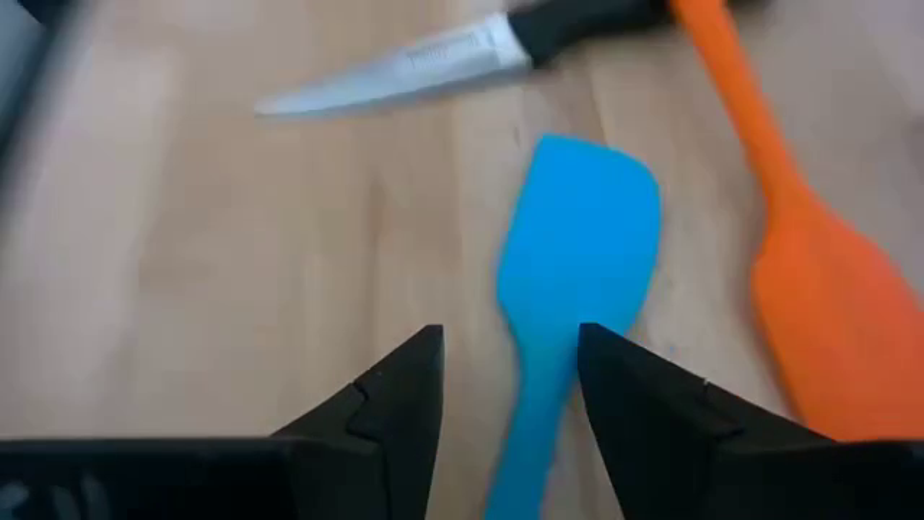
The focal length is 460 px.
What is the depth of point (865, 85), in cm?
13.6
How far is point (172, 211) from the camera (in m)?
0.129
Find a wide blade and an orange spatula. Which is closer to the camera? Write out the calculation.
Wide blade: pixel (477, 52), depth ≈ 14.1 cm
Orange spatula: pixel (839, 309), depth ≈ 10.4 cm
Compare the depths: 10.4 < 14.1
Closer to the camera: orange spatula
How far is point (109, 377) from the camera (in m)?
0.110
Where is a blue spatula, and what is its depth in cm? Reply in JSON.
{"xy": [582, 239], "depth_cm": 11.5}
